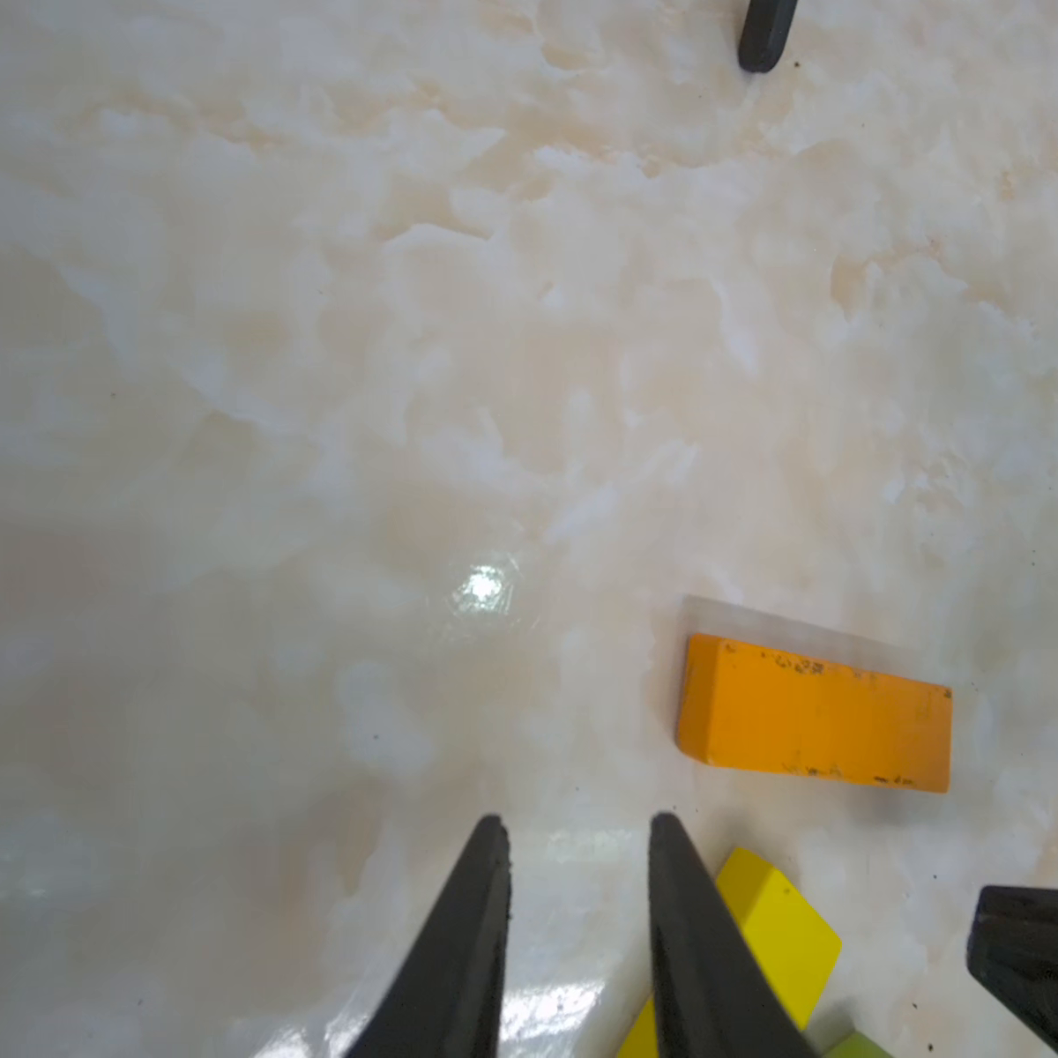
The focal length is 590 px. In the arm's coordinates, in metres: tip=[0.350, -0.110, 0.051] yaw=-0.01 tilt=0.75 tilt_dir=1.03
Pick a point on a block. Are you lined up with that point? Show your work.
Block: at (775, 711)
Where the gripper would land if lowered straight down: (505, 788)
Gap right in the image ≈ 0.065 m
Gap up in the image ≈ 0.013 m
Image right, in the arm's axes = (cos(yaw), sin(yaw)) = (cos(-0.01), sin(-0.01)) = (1.000, -0.010)
Image up, in the arm's axes = (-sin(yaw), cos(yaw)) = (0.010, 1.000)
Move = gap right × image right + gap up × image up = 0.065 × (1.000, -0.010) + 0.013 × (0.010, 1.000) = (0.065, 0.012) m
New position = tip + move = (0.350, -0.110) + (0.065, 0.012) = (0.415, -0.098) m
Length of the move = √(0.065² + 0.012²) = 0.066 m
Lined up (within 0.02 m)? 0.066 ≥ 0.02, so no
